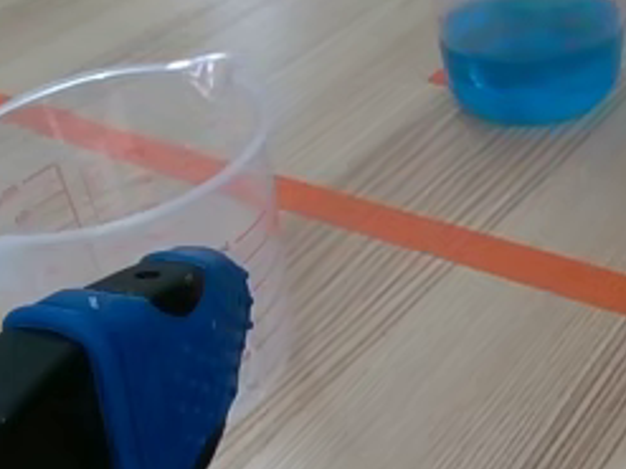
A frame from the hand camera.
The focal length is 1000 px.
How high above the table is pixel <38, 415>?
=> 5.8 inches
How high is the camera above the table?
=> 8.1 inches
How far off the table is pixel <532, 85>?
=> 0.9 inches
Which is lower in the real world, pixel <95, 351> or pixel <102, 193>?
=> pixel <102, 193>
